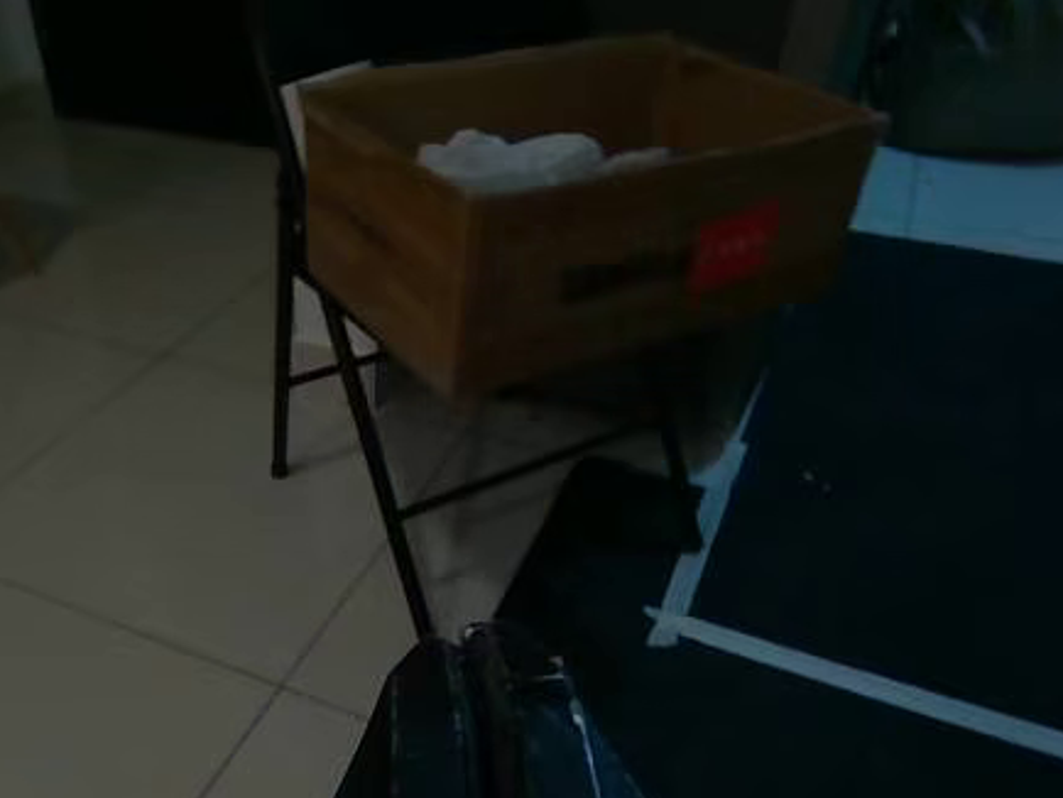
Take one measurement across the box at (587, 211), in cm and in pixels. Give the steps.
Real size ≈ 49.8 cm
Edges: (310, 250), (863, 173)
Apparent size = √((863 − 310)² + (250 − 173)²) = 558 px
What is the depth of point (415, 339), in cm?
84.0
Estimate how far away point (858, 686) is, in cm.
106.5
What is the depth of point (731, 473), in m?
1.349
